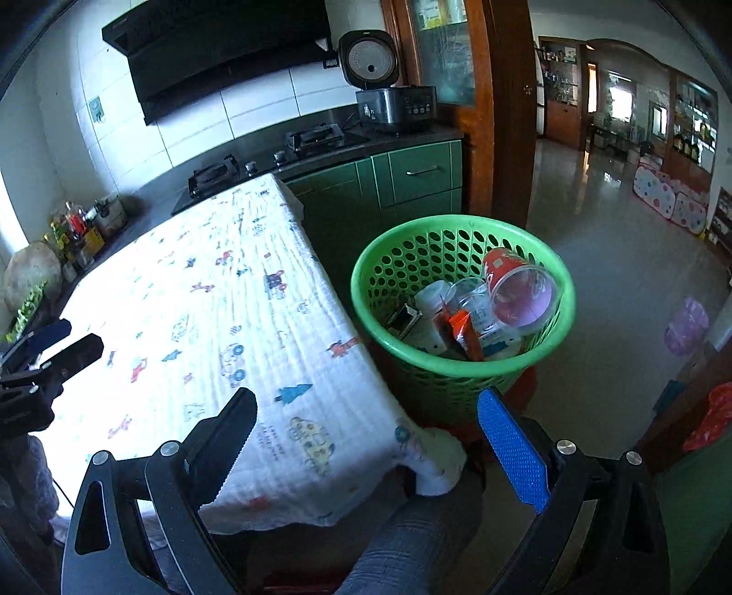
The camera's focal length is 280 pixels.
1. Is the spot at pixel (336, 406) nearer the camera than the white bottle at (432, 297), or is it the reverse?
The spot at pixel (336, 406) is closer to the camera.
2. Compute the norm of the vector from the green perforated plastic basket at (411, 247) to the red printed plastic cup at (517, 288).
My estimate is 17.1 centimetres.
3. Need to know if the red printed plastic cup at (517, 288) is further from the camera than the green perforated plastic basket at (411, 247).
no
4. Which one is less deep in the scene, the spot at pixel (560, 154) or the spot at pixel (145, 453)?
The spot at pixel (145, 453) is closest.
5. Work out how far the spot at pixel (245, 109) is from the camera's viewpoint.
About 95.8 centimetres.
